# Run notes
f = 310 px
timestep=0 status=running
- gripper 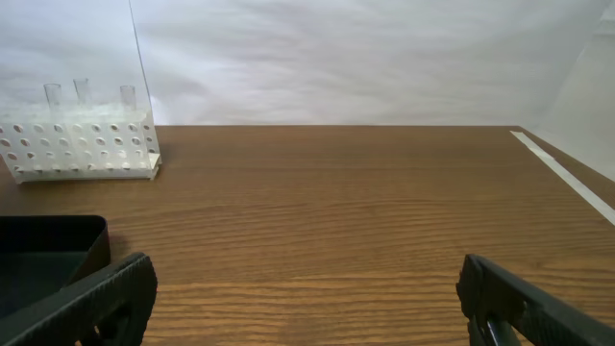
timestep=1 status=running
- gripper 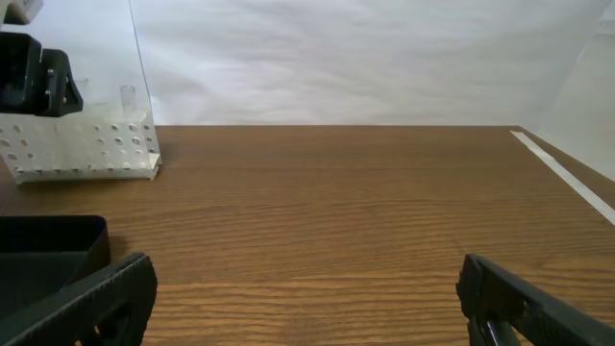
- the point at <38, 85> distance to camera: 28 cm
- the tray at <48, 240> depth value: 31 cm
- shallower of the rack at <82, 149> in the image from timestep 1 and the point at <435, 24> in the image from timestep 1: the rack at <82, 149> in the image from timestep 1
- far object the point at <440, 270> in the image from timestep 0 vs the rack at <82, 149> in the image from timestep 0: the rack at <82, 149> in the image from timestep 0
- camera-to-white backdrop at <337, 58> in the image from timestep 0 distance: 57 cm
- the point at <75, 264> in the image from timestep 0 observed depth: 31 cm
